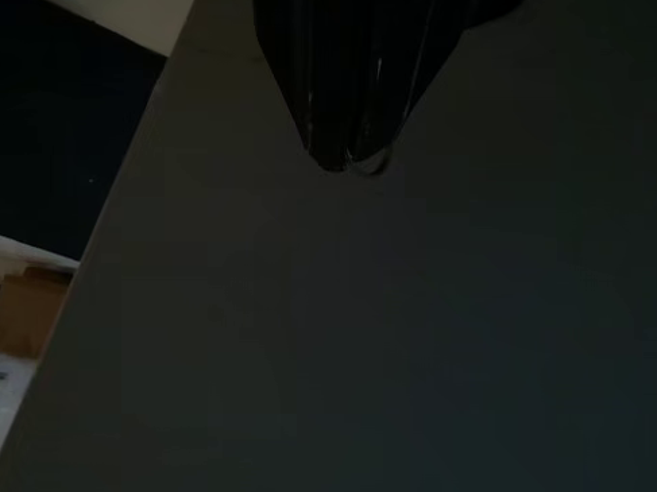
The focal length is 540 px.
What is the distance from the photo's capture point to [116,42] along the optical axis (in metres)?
0.919

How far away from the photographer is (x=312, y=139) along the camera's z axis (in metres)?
0.086

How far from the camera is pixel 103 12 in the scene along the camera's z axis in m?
0.876

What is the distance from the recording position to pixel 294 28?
2.72 inches

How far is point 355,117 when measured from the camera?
8.2cm
